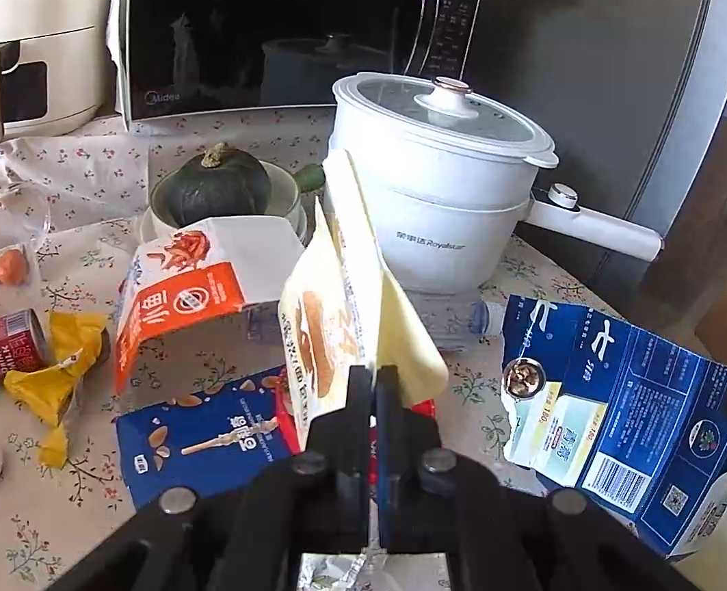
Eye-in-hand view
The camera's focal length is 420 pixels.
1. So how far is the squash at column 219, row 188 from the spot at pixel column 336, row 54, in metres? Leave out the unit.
0.249
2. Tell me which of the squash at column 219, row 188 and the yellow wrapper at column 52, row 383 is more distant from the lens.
squash
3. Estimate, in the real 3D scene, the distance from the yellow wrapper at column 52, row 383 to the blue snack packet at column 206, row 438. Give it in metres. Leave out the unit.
0.126
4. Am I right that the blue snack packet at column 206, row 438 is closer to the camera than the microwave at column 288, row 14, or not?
Yep.
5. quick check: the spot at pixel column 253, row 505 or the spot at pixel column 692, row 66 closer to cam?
spot at pixel column 253, row 505
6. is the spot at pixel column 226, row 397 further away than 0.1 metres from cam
Yep.
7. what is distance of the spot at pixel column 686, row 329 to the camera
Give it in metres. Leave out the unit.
0.983
